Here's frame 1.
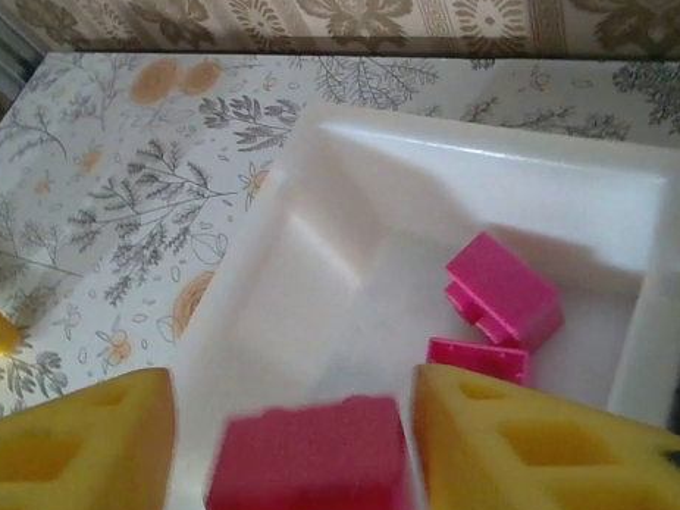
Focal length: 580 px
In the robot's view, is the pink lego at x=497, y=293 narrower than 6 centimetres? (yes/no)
yes
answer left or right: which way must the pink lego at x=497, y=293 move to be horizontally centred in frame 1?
left
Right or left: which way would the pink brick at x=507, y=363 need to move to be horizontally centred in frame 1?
left
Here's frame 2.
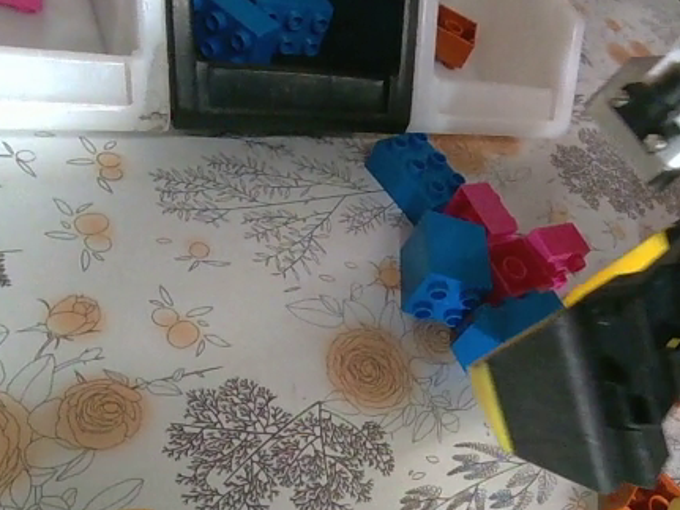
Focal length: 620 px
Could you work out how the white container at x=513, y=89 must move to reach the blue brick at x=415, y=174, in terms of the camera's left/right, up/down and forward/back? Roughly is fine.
left by 6 centimetres, down by 6 centimetres and back by 4 centimetres
